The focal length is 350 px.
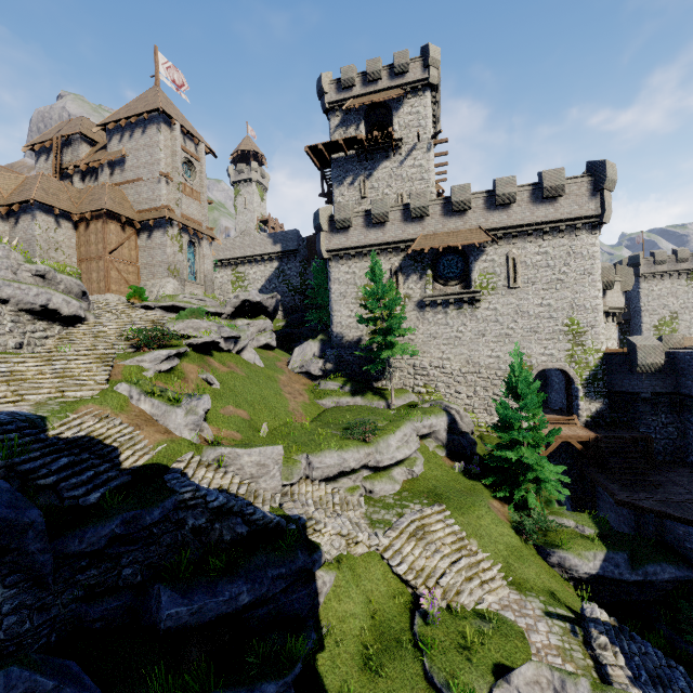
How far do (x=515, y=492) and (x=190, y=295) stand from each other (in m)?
27.4

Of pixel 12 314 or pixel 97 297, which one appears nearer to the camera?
pixel 12 314

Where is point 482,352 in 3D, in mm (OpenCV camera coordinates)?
(10105, 443, 25766)

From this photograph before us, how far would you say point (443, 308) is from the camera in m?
26.5

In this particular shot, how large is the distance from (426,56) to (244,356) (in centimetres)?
3115

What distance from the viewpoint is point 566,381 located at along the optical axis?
82.9ft

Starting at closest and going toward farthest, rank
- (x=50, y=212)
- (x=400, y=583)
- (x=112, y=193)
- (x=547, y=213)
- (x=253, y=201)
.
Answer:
(x=400, y=583) < (x=547, y=213) < (x=50, y=212) < (x=112, y=193) < (x=253, y=201)

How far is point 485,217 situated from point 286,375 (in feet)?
62.2

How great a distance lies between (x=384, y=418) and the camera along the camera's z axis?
20453mm

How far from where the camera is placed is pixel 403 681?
9.55 m

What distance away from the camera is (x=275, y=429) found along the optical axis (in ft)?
62.0

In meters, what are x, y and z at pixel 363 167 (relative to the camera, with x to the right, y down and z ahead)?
(1.63, -17.37, 33.59)

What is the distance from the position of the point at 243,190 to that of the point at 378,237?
182 ft

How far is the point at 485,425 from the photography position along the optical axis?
983 inches

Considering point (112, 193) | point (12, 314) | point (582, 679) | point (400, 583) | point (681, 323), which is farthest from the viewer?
point (681, 323)

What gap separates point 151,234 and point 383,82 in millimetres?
25437

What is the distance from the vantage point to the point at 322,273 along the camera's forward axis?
3681 centimetres

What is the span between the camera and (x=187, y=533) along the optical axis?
30.9 feet

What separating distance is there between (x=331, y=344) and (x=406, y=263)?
8.91 meters

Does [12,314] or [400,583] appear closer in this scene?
[400,583]

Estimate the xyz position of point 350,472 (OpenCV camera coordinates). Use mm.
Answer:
(190, 6309, 17328)

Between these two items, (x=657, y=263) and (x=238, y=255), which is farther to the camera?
(x=657, y=263)

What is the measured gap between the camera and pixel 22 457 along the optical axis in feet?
28.5
